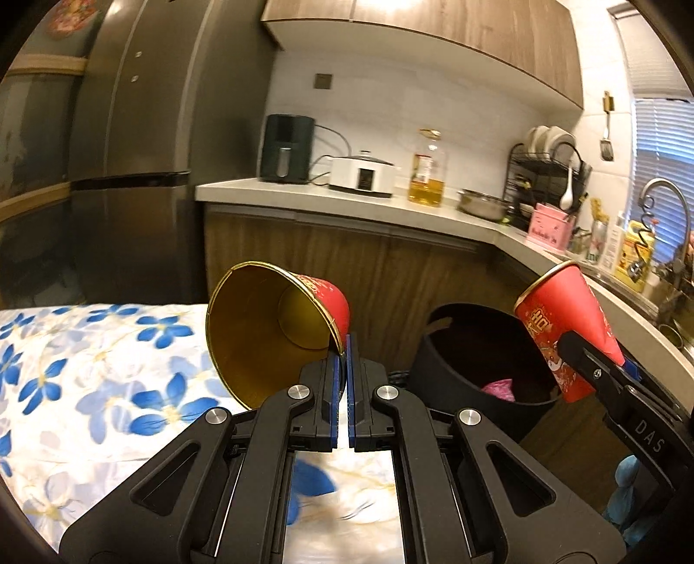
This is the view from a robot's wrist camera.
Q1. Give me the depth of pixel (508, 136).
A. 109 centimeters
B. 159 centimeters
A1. A

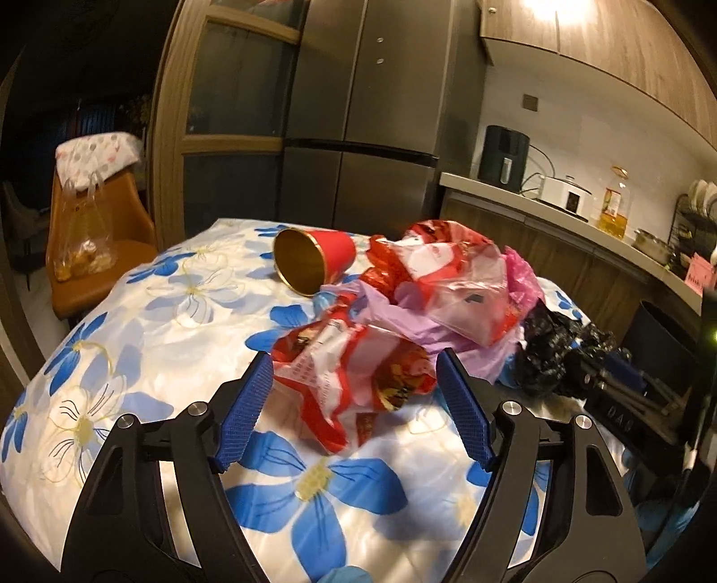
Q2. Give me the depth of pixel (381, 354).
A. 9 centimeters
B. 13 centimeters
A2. B

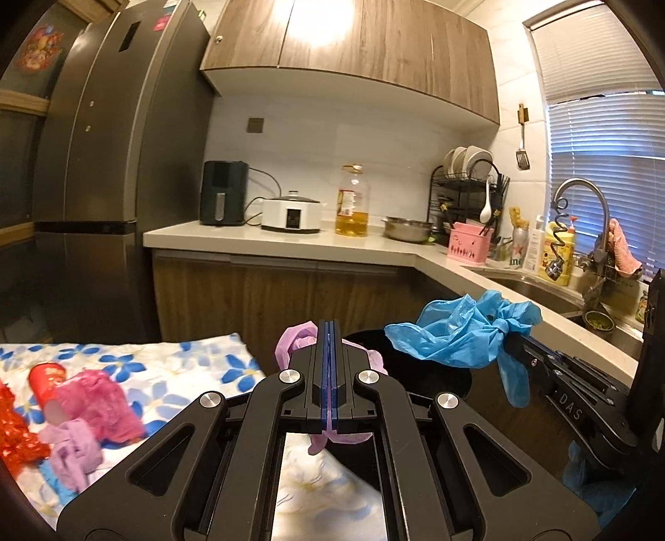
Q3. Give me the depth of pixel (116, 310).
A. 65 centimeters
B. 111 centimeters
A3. A

